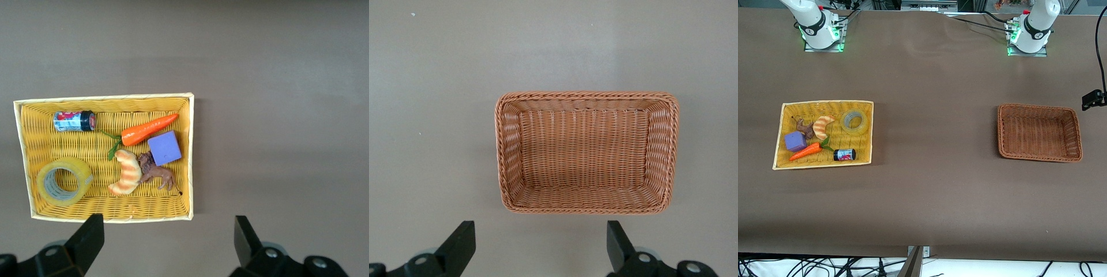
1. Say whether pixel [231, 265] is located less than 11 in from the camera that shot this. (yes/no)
no
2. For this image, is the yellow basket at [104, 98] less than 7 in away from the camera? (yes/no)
no
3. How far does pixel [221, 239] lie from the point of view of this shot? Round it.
About 23 in from the camera.
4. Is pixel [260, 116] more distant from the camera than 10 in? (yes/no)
yes
